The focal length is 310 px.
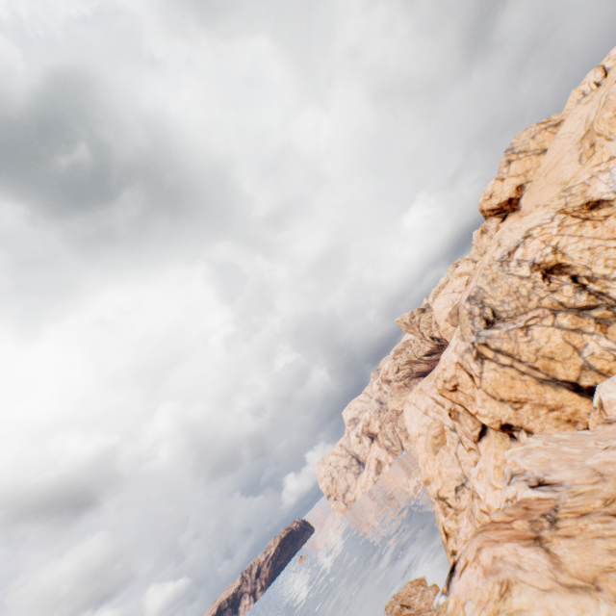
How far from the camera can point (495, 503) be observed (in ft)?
98.8

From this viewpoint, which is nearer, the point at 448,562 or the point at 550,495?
the point at 550,495

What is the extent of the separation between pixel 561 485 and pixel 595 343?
1479 centimetres

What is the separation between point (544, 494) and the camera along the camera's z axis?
12.3 m

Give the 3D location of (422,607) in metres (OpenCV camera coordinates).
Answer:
(15.30, 40.22, 41.31)

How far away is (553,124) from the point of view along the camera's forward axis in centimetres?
4200

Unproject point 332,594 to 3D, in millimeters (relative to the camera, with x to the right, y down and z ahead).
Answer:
(6071, 70831, 76188)

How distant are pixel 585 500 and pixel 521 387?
17.9 meters

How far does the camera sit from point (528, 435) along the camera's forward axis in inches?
1065

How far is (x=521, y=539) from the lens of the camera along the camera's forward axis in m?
10.3

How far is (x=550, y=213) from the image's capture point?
26062 millimetres

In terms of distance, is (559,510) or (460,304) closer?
(559,510)

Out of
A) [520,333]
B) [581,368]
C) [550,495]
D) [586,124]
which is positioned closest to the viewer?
[550,495]

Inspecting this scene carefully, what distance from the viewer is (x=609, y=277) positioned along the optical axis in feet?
73.4

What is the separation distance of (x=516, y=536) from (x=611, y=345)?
18.3m

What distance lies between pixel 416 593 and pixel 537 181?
57633 millimetres

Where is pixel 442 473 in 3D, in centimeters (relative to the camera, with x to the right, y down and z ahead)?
(2215, 2723, 5081)

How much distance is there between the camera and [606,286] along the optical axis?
2236cm

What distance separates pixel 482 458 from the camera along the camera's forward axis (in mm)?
33562

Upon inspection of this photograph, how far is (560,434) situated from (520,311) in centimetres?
1259

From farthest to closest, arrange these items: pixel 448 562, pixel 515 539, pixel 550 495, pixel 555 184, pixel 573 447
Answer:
pixel 448 562
pixel 555 184
pixel 573 447
pixel 550 495
pixel 515 539

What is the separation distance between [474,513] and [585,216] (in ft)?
101

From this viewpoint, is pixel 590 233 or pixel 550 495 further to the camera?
pixel 590 233
